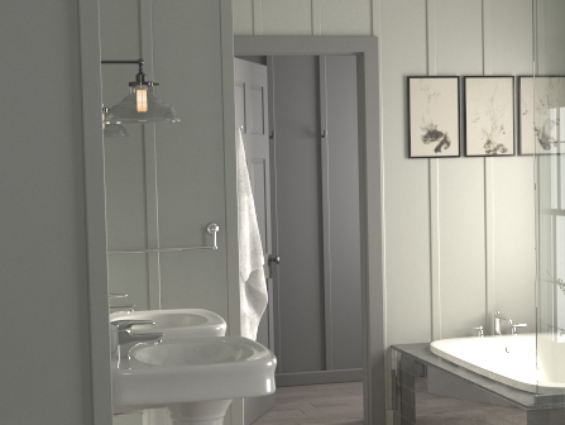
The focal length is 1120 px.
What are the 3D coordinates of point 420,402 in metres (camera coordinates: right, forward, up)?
(0.73, 5.91, -1.01)

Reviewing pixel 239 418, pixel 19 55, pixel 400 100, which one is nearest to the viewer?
pixel 19 55

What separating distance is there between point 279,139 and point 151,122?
412 cm

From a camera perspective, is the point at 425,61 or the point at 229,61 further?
the point at 425,61

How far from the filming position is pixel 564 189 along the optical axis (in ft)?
14.5

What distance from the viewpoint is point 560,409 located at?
4517mm

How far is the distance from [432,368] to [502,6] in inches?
84.7

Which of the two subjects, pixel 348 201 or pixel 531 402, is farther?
pixel 348 201

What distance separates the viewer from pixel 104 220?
313 centimetres

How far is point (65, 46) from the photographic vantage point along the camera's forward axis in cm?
310

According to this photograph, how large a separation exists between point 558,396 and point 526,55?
8.41ft

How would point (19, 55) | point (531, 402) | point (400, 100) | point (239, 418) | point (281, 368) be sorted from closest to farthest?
point (19, 55) < point (531, 402) < point (239, 418) < point (400, 100) < point (281, 368)

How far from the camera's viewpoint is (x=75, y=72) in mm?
3111

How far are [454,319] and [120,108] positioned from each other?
3653 mm

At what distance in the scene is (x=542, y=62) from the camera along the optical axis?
458cm

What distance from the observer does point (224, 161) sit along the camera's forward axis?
502cm

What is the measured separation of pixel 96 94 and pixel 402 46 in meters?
3.44

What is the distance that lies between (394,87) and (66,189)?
3457mm

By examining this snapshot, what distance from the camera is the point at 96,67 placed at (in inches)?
123

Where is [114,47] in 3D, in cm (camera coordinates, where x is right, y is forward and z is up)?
(-73, 488, 72)

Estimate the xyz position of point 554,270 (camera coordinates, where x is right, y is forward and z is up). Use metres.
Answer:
(1.10, 4.53, -0.23)

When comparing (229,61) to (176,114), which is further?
(229,61)

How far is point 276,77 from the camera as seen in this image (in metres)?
7.45
